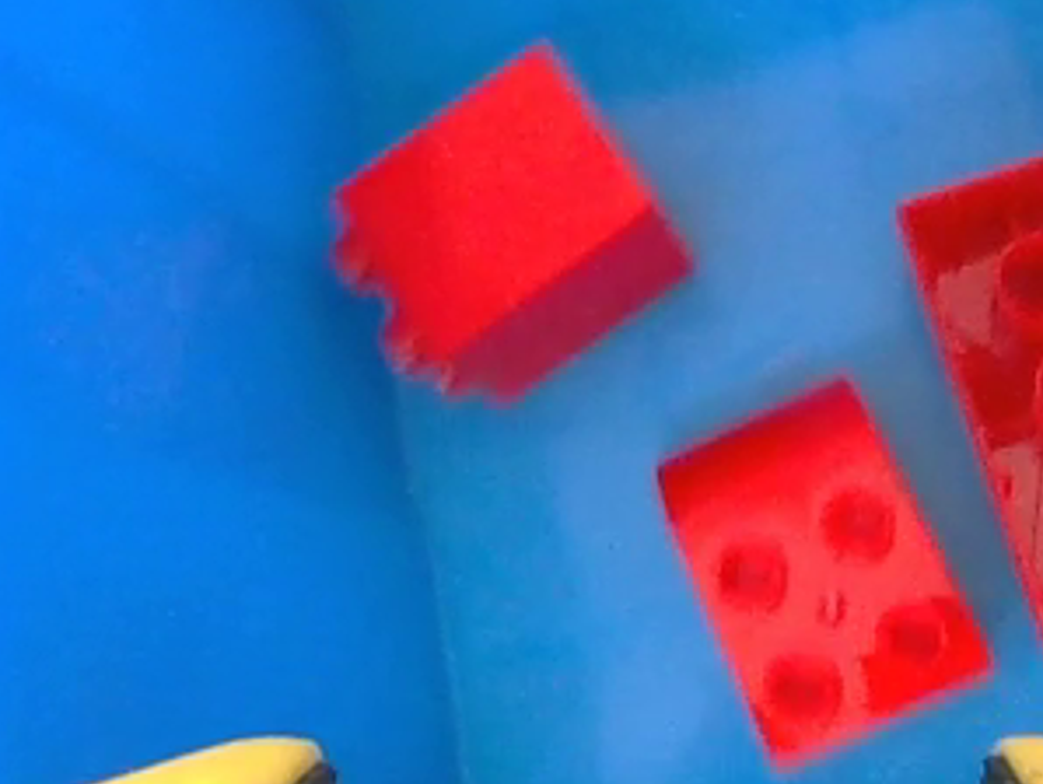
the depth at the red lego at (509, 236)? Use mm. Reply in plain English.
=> About 194 millimeters from the camera.
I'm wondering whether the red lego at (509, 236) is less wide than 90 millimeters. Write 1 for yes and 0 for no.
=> 1
